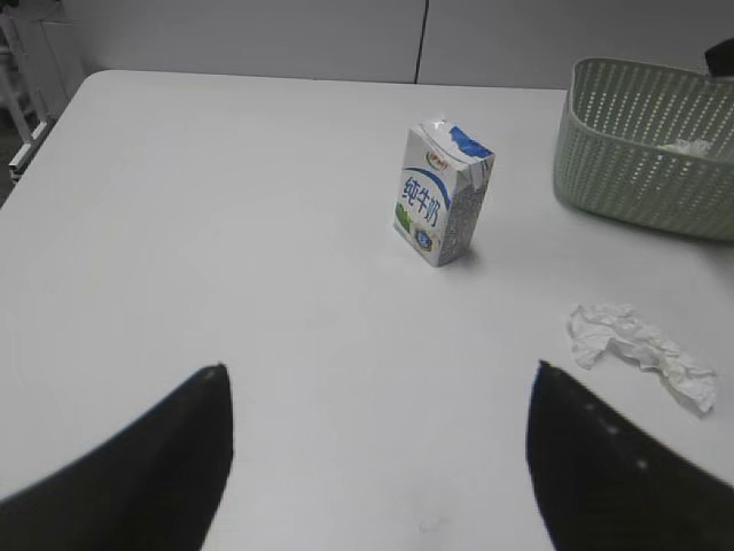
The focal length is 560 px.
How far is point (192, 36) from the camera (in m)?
0.640
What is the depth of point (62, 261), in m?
0.451
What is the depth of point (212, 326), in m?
0.415
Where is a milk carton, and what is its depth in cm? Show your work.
Location: (447, 167)
Edges: (424, 256), (456, 126)
Size in pixels = sqrt((456 - 424)^2 + (256 - 126)^2) = 134 px
Physical size: about 10.8 cm
Depth = focal length * physical size / size in pixels = 560 * 10.8 / 134 = 45.1 cm
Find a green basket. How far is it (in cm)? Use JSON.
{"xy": [627, 109], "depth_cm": 59.6}
